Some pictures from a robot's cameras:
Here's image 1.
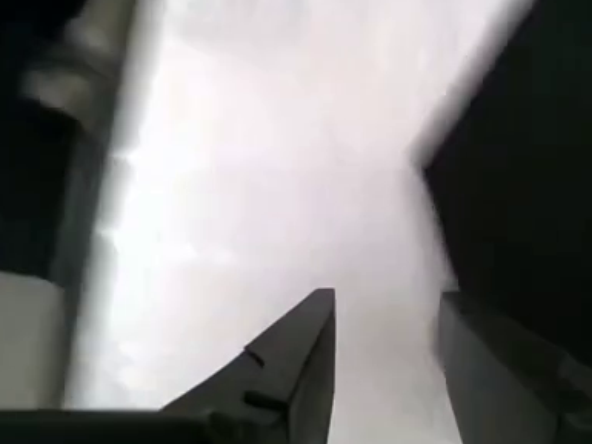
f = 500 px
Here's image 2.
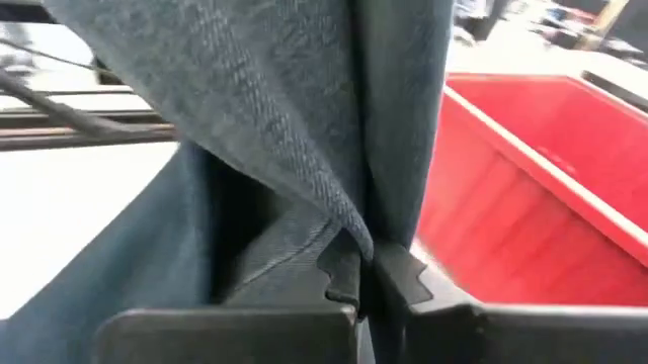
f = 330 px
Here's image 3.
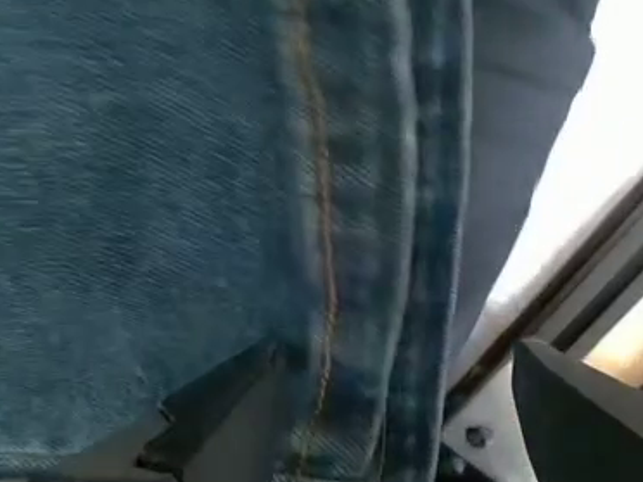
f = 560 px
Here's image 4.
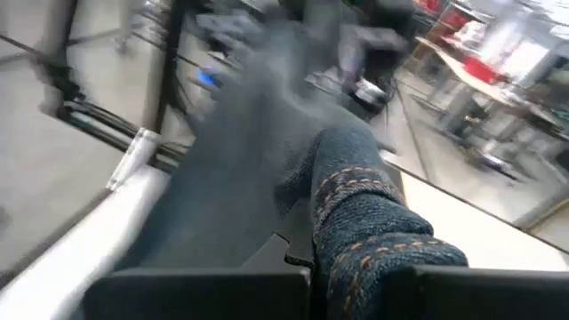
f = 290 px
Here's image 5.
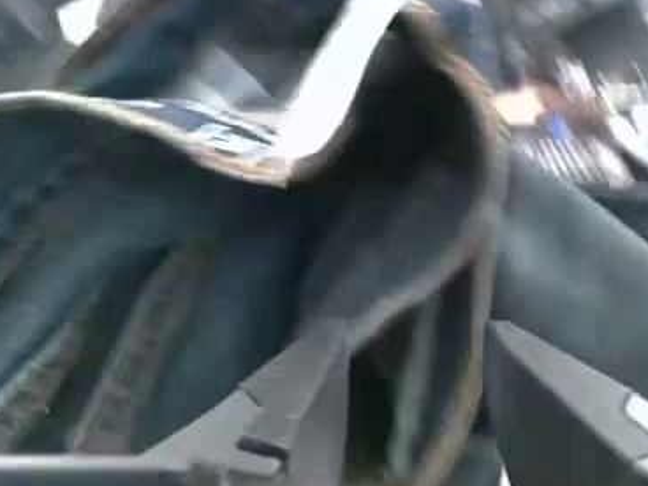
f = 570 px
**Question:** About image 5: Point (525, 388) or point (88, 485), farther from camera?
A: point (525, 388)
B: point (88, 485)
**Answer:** A

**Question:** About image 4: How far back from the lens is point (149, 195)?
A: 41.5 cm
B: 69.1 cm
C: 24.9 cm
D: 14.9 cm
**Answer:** B

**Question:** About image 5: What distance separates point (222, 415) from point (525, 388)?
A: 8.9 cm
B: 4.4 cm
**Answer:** B

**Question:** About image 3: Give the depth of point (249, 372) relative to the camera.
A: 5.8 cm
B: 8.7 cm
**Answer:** B

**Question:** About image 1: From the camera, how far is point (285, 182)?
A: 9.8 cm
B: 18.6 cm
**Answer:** B

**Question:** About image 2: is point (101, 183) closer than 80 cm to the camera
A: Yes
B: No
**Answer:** A

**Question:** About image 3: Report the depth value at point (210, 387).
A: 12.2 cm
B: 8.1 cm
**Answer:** B

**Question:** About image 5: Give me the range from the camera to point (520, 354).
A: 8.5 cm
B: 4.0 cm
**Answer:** A

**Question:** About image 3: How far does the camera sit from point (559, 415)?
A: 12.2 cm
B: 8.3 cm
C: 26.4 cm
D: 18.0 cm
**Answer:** B

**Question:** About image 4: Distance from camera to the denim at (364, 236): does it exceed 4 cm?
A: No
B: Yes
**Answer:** B

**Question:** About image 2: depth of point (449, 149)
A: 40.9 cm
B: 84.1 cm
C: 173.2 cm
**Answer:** A

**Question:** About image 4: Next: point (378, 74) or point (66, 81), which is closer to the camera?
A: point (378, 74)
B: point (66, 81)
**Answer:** A

